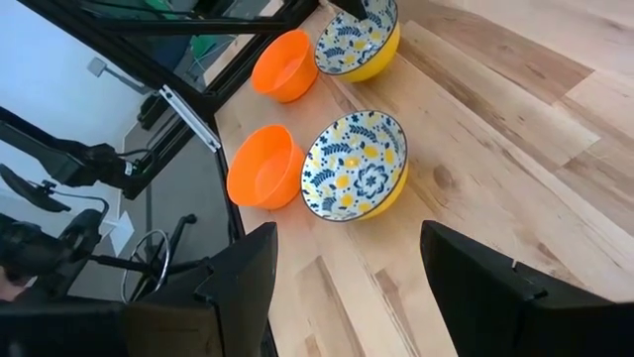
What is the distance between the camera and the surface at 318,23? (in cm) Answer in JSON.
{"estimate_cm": 57.1}

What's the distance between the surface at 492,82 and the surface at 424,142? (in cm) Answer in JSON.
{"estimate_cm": 8.9}

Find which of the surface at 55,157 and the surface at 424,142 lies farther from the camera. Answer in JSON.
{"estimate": "surface at 55,157"}

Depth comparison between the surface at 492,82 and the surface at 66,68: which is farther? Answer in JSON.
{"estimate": "surface at 66,68"}

